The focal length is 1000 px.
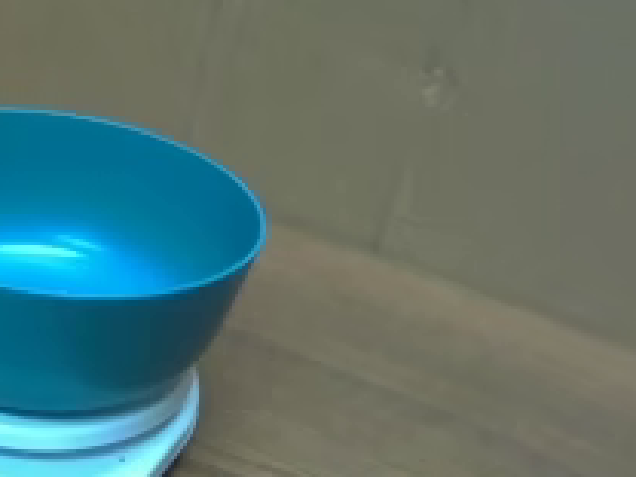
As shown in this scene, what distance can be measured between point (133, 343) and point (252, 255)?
56 mm

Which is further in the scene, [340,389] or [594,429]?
[594,429]

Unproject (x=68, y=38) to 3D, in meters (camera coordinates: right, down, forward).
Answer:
(-0.178, -0.144, 0.689)

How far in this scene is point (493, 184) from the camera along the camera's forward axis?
2.069ft

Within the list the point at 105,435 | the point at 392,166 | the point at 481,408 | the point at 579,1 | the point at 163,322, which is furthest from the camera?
the point at 392,166

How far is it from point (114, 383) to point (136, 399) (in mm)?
19

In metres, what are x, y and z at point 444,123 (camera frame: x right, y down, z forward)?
(0.073, -0.070, 0.629)

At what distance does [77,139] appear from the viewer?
447mm

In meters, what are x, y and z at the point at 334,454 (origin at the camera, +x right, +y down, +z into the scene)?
(0.005, 0.095, 0.448)

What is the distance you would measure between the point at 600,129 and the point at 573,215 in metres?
0.053

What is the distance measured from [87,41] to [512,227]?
0.311 m

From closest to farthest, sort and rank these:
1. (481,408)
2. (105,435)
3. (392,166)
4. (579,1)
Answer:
1. (105,435)
2. (481,408)
3. (579,1)
4. (392,166)

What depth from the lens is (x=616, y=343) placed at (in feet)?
2.067

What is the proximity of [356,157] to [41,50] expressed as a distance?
24.3cm

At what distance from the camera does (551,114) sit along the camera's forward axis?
60.9cm

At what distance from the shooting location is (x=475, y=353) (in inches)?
22.44

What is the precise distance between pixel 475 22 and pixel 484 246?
0.136 meters

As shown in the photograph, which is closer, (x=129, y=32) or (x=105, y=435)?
(x=105, y=435)

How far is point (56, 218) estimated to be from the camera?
17.86 inches

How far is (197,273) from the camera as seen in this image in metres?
0.429

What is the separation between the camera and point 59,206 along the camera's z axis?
0.453m

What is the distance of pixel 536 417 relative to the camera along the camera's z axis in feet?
1.721

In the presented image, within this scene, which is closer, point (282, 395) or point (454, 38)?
point (282, 395)
